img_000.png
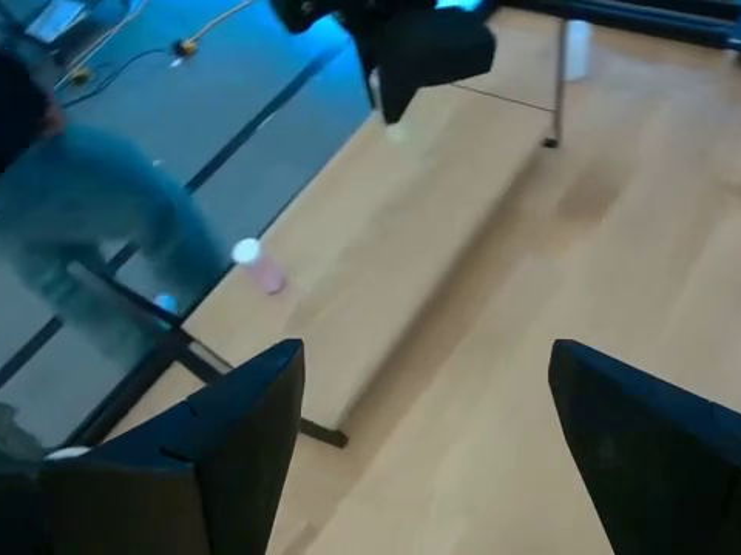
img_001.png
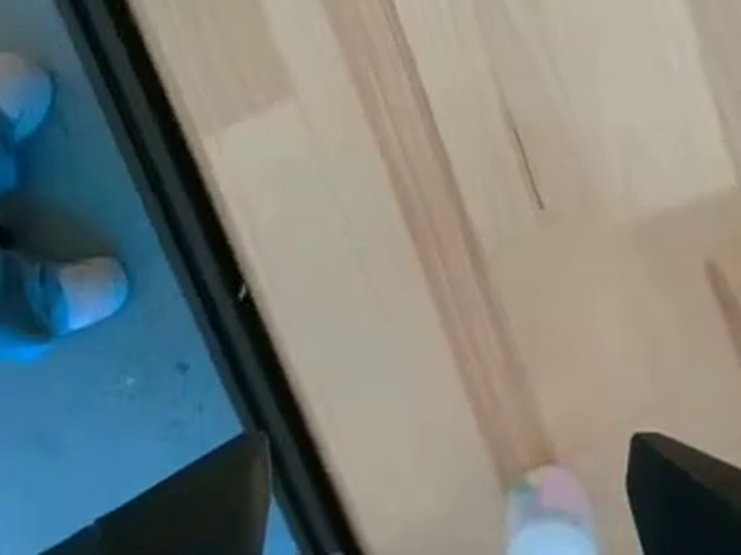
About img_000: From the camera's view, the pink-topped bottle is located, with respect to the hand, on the left.
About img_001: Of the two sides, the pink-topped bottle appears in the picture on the right.
